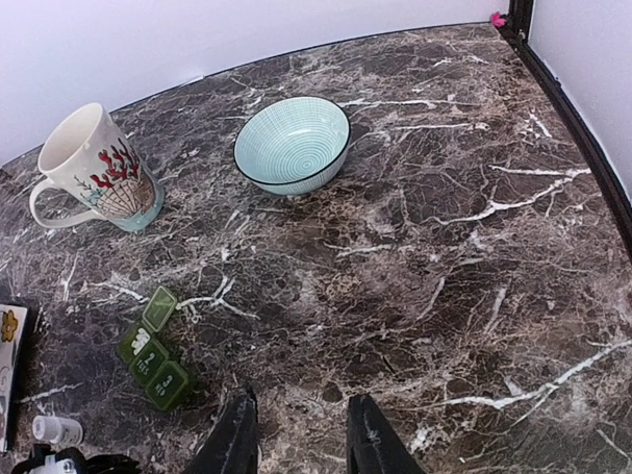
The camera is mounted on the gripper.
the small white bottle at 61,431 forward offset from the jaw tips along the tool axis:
8.6 centimetres
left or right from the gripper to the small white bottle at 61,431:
left
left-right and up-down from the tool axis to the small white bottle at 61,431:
23.9 centimetres left, 20.8 centimetres down
